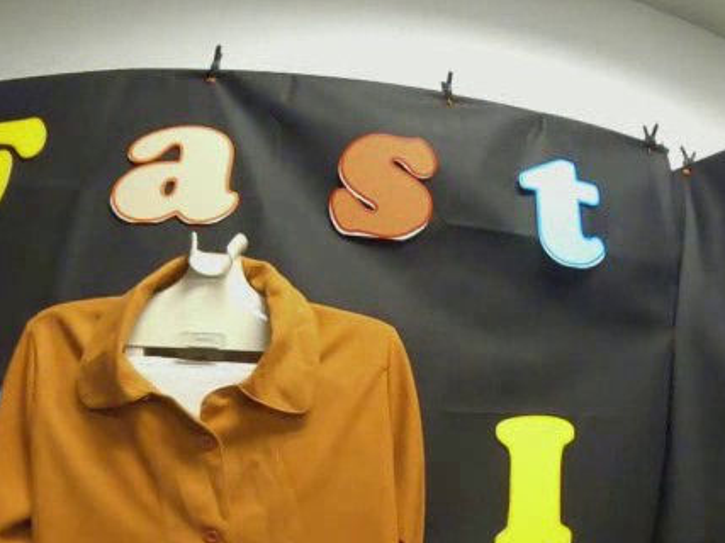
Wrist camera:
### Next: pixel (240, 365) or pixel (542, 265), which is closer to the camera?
pixel (240, 365)

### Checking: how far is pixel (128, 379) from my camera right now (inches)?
approx. 17.6 inches

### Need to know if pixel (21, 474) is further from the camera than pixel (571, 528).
no

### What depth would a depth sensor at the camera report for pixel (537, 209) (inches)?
approx. 44.5 inches

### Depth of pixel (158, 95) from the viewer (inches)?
approx. 40.0 inches

